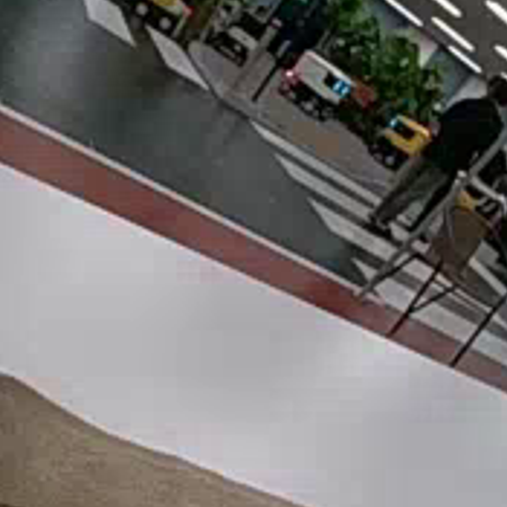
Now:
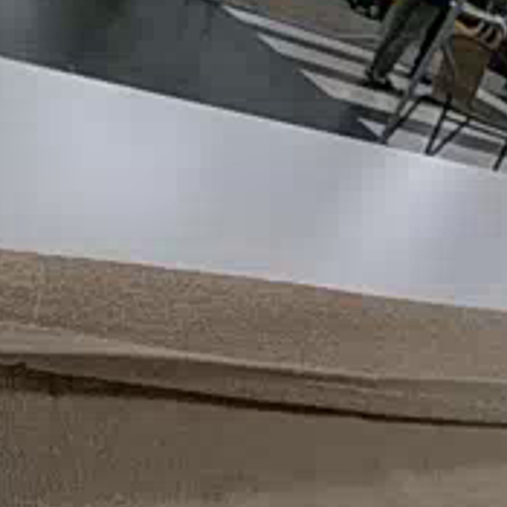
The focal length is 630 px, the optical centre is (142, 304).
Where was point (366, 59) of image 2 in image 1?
[372, 203]
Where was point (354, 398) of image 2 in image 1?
out of view
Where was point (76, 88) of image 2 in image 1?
[45, 200]
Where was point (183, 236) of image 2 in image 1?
[94, 405]
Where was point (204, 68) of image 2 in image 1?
[218, 174]
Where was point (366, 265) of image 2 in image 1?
[290, 473]
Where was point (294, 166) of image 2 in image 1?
[249, 334]
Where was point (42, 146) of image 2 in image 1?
out of view
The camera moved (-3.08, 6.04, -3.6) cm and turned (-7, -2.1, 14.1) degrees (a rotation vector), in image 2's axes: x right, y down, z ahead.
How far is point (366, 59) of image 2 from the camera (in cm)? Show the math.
Same point in image 1: (372, 203)
Lens distortion: small
Without the rotation = (372, 203) rotated by (7, 2.1, -14.1) degrees = (364, 62)
Shift in y = 62 - 59 = 3 px, too small to triangulate
Estimated depth ~ 638.8 cm
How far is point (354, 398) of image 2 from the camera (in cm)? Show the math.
Same point in image 1: out of view, so can't triangulate
Estimated depth ~ 29.5 cm
